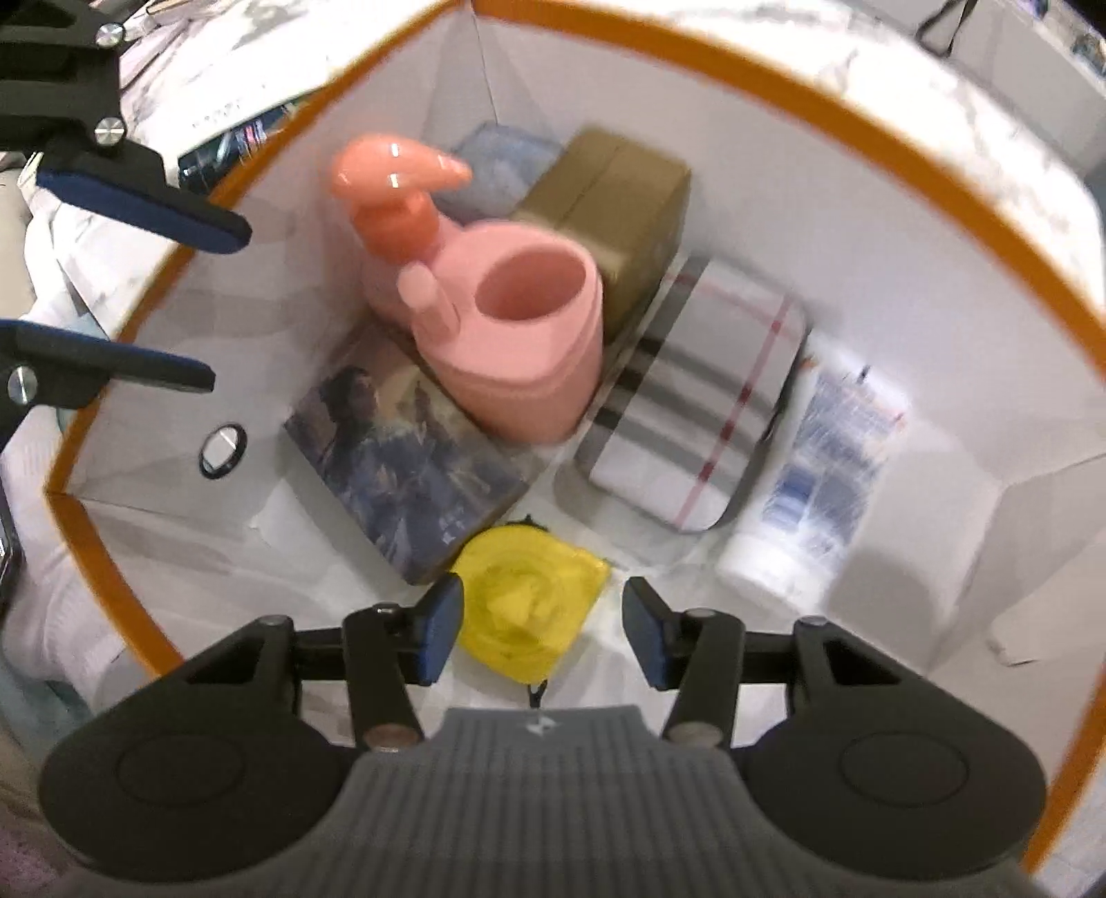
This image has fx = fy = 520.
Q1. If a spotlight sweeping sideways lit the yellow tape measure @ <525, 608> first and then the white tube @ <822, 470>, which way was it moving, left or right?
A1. right

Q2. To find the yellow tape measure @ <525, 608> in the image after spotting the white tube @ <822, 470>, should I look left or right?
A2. left

